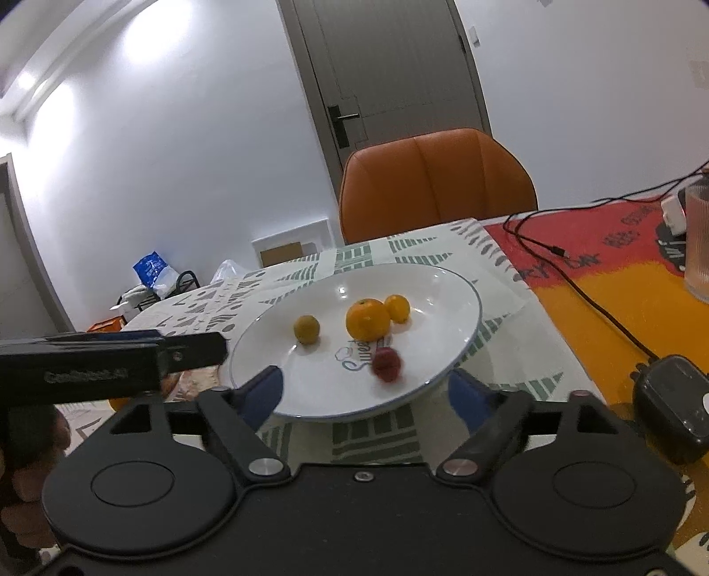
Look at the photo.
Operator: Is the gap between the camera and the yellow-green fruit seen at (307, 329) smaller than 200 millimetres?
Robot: No
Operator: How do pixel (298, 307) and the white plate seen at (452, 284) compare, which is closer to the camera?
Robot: white plate seen at (452, 284)
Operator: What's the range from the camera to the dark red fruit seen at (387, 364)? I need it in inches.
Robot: 9.0
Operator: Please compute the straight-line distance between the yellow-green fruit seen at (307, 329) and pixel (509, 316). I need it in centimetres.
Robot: 17.8
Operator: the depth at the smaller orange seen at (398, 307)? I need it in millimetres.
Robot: 289
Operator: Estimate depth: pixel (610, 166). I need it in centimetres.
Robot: 67.9
